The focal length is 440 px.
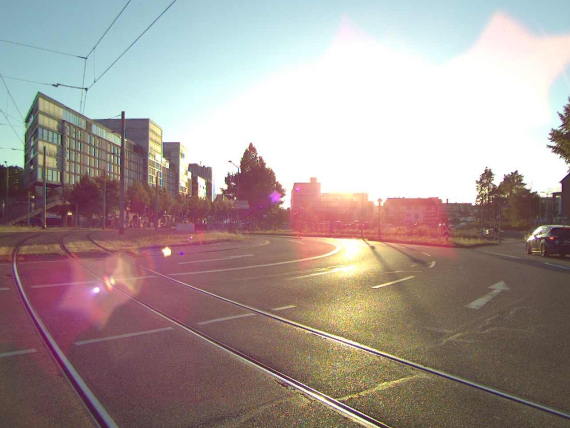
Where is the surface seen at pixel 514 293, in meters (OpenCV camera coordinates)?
(4.31, 1.46, 8.85)

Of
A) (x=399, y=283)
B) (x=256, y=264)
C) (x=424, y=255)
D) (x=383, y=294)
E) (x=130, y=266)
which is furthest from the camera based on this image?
(x=424, y=255)

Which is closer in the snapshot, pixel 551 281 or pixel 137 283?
pixel 137 283

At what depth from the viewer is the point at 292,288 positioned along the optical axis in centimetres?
826

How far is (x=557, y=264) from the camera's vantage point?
50.6 ft

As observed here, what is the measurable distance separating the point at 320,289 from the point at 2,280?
19.5 feet

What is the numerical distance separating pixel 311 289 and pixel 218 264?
12.2 feet

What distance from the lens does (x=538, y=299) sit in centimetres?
840

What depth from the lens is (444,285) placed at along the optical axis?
9499 millimetres

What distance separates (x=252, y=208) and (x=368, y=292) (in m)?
70.2

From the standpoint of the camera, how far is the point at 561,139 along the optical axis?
26761 millimetres

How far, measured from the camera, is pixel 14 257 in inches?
439

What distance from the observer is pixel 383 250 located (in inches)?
745

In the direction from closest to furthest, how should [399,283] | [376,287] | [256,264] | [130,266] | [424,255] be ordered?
[376,287] < [399,283] < [130,266] < [256,264] < [424,255]

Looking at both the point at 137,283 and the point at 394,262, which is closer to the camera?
the point at 137,283

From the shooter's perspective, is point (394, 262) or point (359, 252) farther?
point (359, 252)

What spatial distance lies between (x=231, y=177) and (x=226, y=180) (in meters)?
1.38

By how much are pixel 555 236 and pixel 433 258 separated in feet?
35.4

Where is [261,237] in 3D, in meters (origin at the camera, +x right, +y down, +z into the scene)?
(-1.40, 1.32, 25.54)

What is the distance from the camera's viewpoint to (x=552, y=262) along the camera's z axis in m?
16.0

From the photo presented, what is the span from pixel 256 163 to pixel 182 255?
62.8 metres

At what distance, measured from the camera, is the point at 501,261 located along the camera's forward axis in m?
15.8

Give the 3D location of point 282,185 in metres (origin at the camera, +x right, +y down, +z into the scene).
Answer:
(-0.55, -4.80, 76.11)
